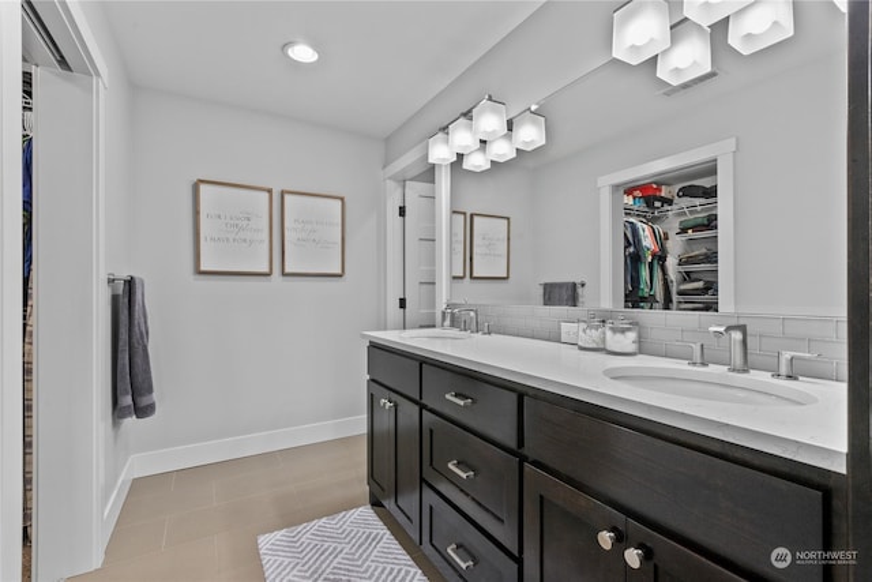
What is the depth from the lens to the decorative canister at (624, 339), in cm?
144.7
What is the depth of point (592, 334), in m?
1.555
